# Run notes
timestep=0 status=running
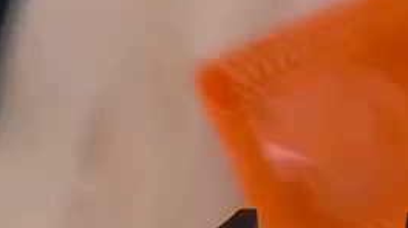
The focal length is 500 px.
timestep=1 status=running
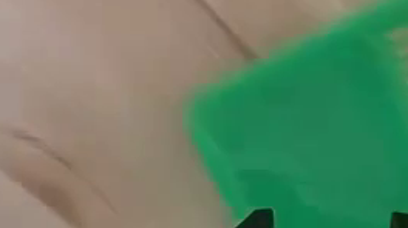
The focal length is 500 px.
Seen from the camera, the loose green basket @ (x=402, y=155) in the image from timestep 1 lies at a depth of 21.0 centimeters.
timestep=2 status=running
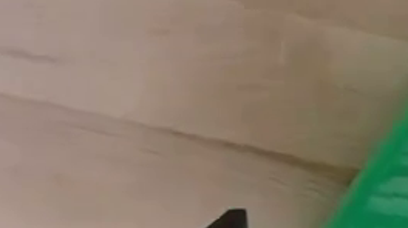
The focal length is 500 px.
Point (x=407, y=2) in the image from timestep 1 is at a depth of 16.1 centimeters.
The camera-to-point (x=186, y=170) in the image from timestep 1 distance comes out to 19.3 centimeters.
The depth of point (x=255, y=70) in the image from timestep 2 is 16.5 centimeters.
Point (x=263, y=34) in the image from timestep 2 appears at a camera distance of 16.4 centimeters.
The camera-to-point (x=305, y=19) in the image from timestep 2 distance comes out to 16.0 centimeters.
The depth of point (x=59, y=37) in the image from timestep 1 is 18.5 centimeters.
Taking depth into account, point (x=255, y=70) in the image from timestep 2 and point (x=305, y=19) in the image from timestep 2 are 2.3 centimeters apart.
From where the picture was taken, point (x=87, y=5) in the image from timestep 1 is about 18.8 centimeters away.
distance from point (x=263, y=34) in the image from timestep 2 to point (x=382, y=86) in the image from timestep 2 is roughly 4.2 centimeters
